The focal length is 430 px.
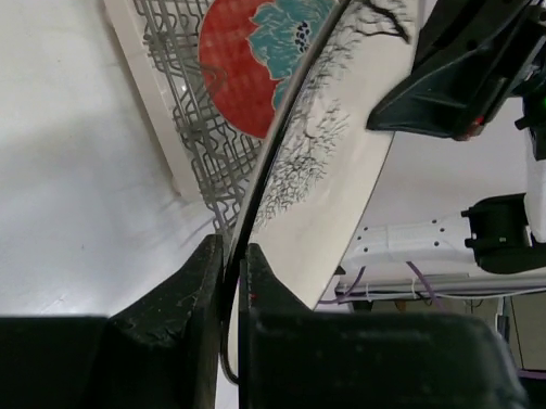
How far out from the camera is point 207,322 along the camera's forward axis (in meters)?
0.083

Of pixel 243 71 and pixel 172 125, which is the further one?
pixel 243 71

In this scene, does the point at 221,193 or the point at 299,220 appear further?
the point at 221,193

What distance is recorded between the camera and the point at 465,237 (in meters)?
0.600

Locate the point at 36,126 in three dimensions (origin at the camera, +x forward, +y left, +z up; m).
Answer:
(0.407, 0.234, 0.078)

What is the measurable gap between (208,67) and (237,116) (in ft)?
0.255

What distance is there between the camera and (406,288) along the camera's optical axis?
3.204 ft

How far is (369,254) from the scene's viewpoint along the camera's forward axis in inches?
26.09

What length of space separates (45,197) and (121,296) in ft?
0.459

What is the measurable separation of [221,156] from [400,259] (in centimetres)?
30.7

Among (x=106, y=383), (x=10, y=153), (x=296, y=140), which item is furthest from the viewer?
(x=10, y=153)

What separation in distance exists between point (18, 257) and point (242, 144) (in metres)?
0.381

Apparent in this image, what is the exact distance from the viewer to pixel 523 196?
0.583 m

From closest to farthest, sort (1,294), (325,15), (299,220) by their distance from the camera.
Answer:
(299,220)
(1,294)
(325,15)

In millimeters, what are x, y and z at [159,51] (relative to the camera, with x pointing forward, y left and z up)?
(514, 140, 188)

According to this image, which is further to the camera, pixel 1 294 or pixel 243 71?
pixel 243 71

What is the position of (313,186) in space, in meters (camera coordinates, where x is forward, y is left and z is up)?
(0.240, -0.022, 0.010)

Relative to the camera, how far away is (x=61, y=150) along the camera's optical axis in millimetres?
428

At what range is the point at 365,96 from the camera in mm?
252

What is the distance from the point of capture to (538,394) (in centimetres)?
296.9

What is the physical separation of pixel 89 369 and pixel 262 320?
0.014m

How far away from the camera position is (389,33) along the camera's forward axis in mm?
235

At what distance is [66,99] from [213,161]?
203mm
